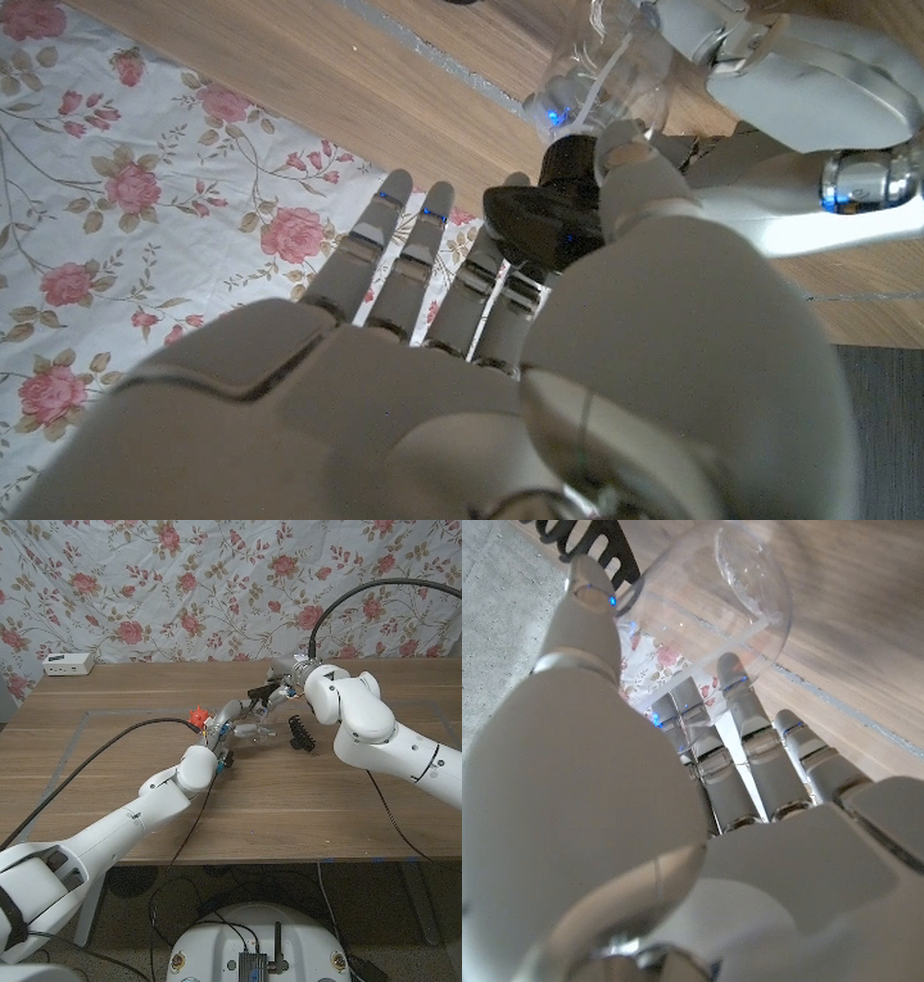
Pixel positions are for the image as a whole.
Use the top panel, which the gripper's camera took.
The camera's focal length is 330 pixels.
The picture puts the spot at (x=224, y=254) at a depth of 46 cm.
Out of the spot at (x=321, y=125) and the spot at (x=509, y=126), closest to the camera is the spot at (x=509, y=126).
The estimated depth of the spot at (x=484, y=244) from the camera is 14 cm.
The direct distance between the spot at (x=224, y=254) and the spot at (x=509, y=126) works out to 41 cm.
Of the spot at (x=702, y=118) and the spot at (x=278, y=189), the camera is farther from the spot at (x=278, y=189).
The spot at (x=684, y=75) has a depth from the camera of 24 cm.
The distance of the spot at (x=484, y=244) from the spot at (x=321, y=125) is about 43 cm.
